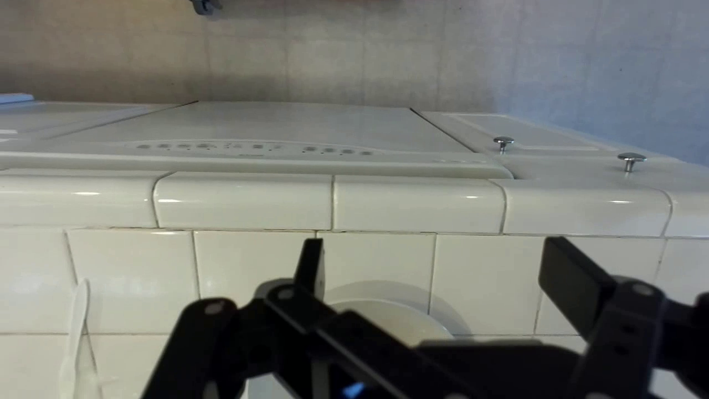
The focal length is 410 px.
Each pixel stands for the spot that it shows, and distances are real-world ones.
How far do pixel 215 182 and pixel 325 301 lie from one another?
0.500 feet

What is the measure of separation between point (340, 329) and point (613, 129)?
1543mm

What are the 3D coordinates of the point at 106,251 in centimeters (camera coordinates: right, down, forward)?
(-23.0, 4.5, 37.1)

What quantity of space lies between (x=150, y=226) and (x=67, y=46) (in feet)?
3.831

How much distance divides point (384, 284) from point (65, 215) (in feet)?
0.960

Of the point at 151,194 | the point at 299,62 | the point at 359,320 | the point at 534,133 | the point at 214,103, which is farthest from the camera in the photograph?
the point at 299,62

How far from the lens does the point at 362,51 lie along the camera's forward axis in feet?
3.999

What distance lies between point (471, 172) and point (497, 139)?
215mm

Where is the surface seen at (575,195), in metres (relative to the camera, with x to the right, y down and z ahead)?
(0.202, -0.007, 0.377)

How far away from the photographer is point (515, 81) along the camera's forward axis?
1.278m

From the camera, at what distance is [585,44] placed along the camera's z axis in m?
1.256

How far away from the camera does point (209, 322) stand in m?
0.101

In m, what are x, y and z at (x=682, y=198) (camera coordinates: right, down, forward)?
(0.307, -0.004, 0.385)

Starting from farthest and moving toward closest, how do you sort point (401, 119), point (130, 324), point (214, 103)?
point (214, 103) → point (401, 119) → point (130, 324)

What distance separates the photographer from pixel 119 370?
1.362 feet

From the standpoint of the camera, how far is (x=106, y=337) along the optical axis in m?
0.402

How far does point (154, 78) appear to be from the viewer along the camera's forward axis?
4.022 ft

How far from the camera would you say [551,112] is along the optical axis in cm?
132.0

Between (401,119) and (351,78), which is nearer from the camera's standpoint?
(401,119)

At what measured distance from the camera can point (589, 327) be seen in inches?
5.10

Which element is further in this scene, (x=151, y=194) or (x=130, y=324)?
(x=130, y=324)

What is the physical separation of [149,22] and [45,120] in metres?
0.579

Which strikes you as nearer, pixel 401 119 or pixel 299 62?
pixel 401 119
